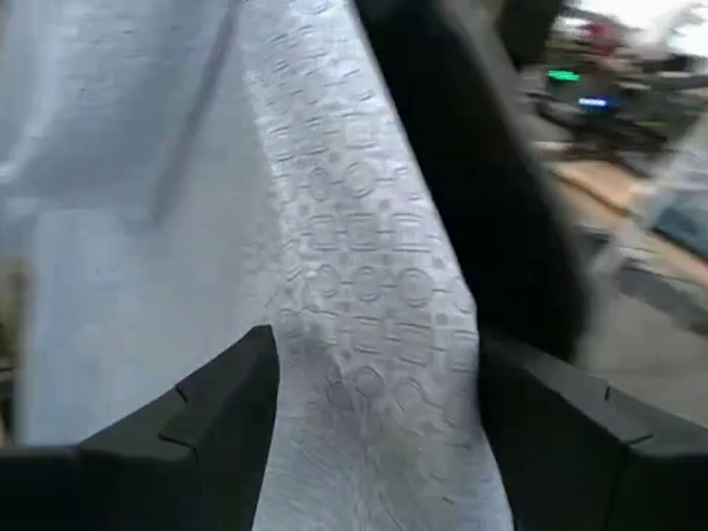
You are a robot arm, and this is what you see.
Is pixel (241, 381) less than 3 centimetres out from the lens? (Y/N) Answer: N.
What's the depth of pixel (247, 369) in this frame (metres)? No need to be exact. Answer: Depth: 0.08 metres.
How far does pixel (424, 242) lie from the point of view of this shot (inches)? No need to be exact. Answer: Maybe 4 inches.
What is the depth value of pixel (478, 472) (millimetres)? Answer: Roughly 98 millimetres from the viewpoint.
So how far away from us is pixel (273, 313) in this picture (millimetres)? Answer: Roughly 122 millimetres from the viewpoint.
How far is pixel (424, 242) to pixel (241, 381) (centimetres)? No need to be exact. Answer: I'd say 5 centimetres.
